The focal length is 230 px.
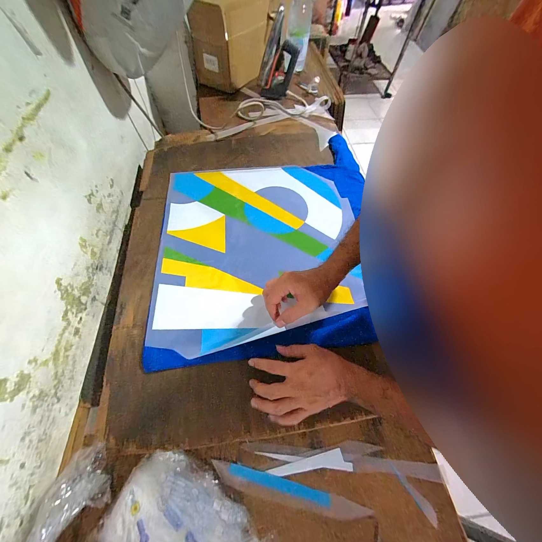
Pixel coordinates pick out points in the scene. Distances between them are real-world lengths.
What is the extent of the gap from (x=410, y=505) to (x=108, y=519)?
0.44m

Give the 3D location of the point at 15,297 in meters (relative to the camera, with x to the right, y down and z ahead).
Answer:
(-0.365, 0.038, 0.331)

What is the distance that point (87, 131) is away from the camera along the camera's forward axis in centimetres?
50.8

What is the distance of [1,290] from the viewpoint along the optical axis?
1.024 ft

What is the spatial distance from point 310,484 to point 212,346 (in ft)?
0.86

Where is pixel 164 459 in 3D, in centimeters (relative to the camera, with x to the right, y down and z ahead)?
(-16.3, 28.8, 35.5)

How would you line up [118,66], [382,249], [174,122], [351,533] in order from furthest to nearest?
[174,122], [118,66], [382,249], [351,533]

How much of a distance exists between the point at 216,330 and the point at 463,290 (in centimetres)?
44.7

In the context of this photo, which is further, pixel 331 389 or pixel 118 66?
pixel 118 66

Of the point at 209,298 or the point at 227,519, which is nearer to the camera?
the point at 227,519

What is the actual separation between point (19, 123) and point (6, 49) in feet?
0.36

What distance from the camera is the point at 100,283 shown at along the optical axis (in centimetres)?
51.1

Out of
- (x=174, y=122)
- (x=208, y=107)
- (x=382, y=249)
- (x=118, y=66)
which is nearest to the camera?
(x=382, y=249)

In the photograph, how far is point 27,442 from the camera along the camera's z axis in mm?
327

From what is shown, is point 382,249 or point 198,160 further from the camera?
point 198,160

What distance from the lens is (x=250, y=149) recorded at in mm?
724

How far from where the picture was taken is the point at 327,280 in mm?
378

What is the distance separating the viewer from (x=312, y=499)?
1.149 ft

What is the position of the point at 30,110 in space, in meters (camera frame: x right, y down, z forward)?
(-0.383, -0.255, 0.369)

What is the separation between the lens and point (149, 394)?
1.348 ft

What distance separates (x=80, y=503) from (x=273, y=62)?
1179 mm

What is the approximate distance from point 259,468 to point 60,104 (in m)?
0.74

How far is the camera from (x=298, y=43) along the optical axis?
0.93m
